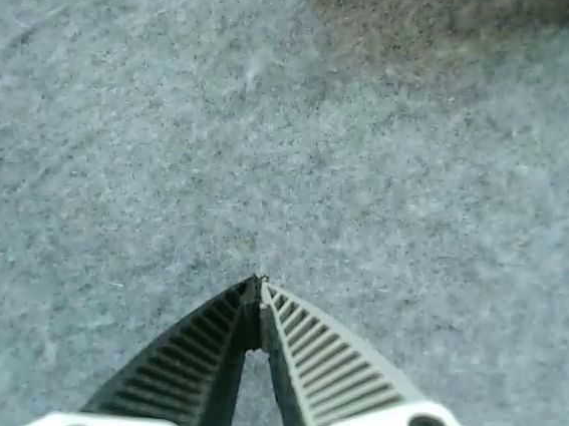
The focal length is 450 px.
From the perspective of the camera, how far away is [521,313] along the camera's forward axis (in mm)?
129

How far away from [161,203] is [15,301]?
0.194 feet

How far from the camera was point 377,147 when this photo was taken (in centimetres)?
14.2

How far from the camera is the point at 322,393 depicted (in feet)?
0.286

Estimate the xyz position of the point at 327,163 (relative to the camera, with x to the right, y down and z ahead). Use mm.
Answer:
(14, -16, 144)

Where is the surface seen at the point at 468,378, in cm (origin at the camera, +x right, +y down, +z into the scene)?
(5.2, 4.7, 12.9)

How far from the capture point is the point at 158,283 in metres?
0.146

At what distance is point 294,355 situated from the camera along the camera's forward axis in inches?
3.88

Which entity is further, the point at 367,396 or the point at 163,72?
the point at 163,72

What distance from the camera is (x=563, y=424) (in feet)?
0.404

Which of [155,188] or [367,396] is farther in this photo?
[155,188]

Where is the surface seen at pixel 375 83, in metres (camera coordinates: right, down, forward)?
(0.029, -0.041, 0.145)

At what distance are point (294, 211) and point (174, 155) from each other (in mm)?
45

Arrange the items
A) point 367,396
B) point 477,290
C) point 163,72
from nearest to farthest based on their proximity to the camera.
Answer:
point 367,396
point 477,290
point 163,72

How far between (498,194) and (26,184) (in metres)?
0.155

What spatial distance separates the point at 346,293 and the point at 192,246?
5.1cm

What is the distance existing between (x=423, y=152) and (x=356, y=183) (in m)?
0.023

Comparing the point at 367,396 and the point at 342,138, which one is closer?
the point at 367,396

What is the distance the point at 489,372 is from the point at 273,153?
0.091 m

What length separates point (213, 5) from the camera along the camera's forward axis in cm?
15.8

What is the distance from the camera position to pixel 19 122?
0.534 feet

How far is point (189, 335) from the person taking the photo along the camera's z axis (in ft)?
0.340

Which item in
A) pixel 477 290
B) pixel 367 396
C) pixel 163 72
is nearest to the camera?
pixel 367 396
